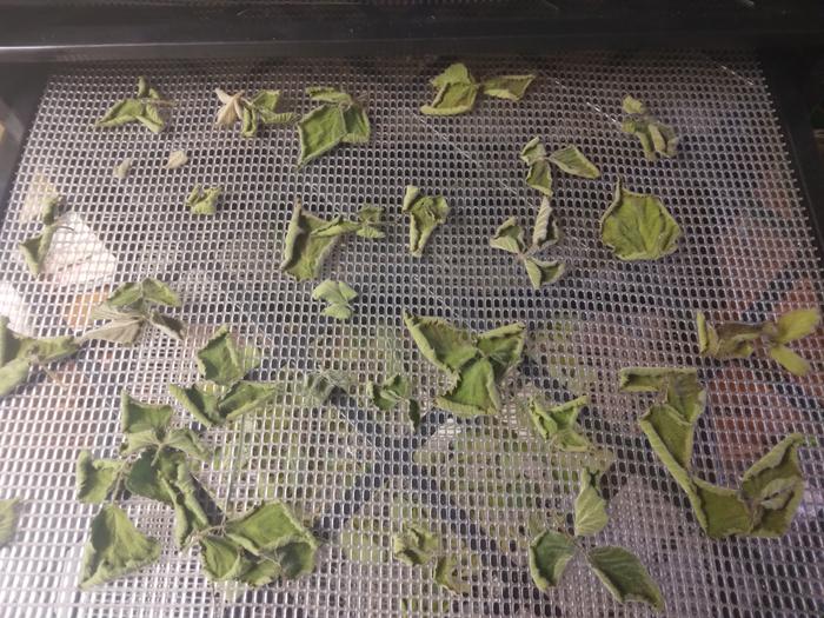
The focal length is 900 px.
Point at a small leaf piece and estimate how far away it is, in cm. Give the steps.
Position in the image: (276, 538)
Edges: (231, 519), (313, 560)
Apparent span = sqrt((313 - 231)^2 + (560 - 519)^2) = 92 px
True span ≈ 3.6 cm
Depth = focal length * true span / apparent span = 900 * 3.6 / 92 = 35.2 cm
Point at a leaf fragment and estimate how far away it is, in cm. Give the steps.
Position in the image: (114, 549)
Edges: (80, 589), (134, 526)
Apparent span = sqrt((134 - 80)^2 + (589 - 526)^2) = 83 px
True span ≈ 3.2 cm
Depth = focal length * true span / apparent span = 900 * 3.2 / 83 = 34.7 cm
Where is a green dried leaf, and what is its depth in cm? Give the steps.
Position in the image: (775, 487)
Edges: (765, 536), (791, 433)
Apparent span = sqrt((791 - 765)^2 + (536 - 433)^2) = 106 px
True span ≈ 4.2 cm
Depth = focal length * true span / apparent span = 900 * 4.2 / 106 = 35.7 cm
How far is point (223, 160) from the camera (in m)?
0.416
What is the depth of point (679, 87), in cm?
43.4
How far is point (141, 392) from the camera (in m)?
0.372
